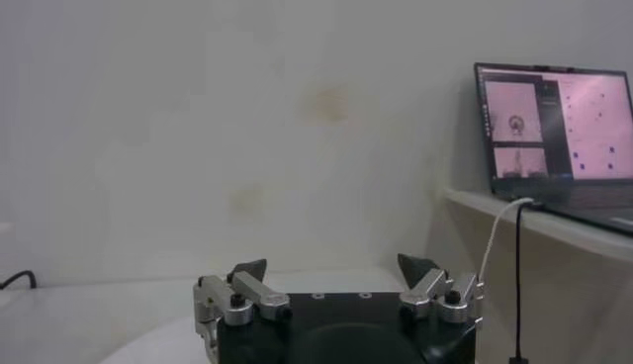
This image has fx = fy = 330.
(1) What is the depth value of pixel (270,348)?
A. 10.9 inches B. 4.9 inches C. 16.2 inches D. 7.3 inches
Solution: B. 4.9 inches
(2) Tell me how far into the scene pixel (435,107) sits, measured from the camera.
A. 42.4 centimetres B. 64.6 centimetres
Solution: B. 64.6 centimetres
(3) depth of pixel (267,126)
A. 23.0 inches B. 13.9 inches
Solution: A. 23.0 inches
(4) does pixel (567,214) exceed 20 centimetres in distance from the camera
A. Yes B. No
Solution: A. Yes
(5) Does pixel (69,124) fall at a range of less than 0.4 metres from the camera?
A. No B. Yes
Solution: A. No
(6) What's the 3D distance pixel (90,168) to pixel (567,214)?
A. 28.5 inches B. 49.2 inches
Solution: A. 28.5 inches
